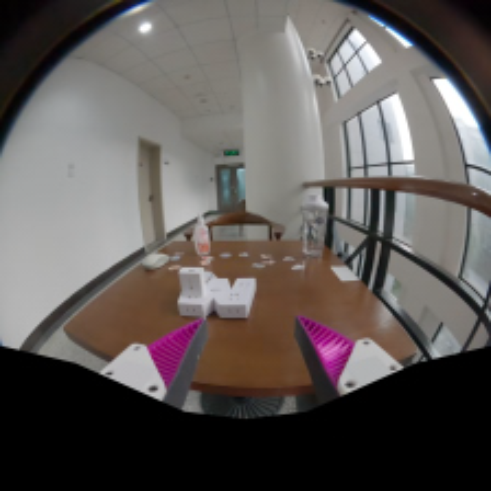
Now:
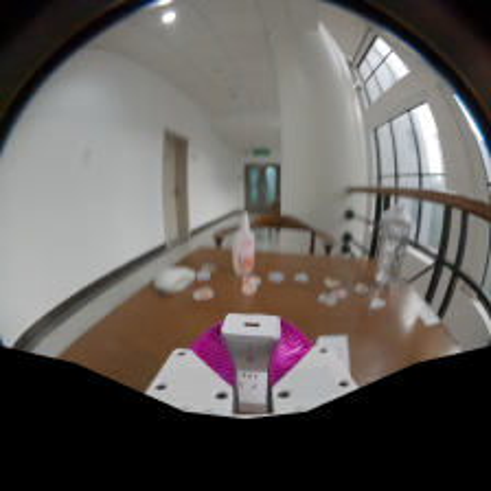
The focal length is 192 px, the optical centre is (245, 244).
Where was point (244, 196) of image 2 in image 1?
[216, 197]
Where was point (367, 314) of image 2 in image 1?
[287, 274]
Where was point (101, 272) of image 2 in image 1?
[89, 278]
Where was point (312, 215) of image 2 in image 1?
[272, 210]
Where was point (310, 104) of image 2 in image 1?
[268, 109]
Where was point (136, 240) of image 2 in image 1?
[118, 245]
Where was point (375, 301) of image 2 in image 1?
[297, 266]
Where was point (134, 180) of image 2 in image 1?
[113, 189]
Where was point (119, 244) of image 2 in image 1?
[102, 250]
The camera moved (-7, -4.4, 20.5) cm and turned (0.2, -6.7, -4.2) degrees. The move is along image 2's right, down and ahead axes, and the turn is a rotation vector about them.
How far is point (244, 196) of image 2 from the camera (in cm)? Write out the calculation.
Same point in image 1: (216, 197)
Lens distortion: small
Corrected for the turn = (216, 197) rotated by (-0.2, 6.7, 4.2) degrees = (242, 197)
Parallax in x = 242 - 244 = -2 px, too small to triangulate
Depth by eye ≈ 726.4 cm
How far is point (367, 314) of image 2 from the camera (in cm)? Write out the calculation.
Same point in image 1: (287, 274)
Lens distortion: too large to triangulate
Depth by eye ≈ 29.8 cm
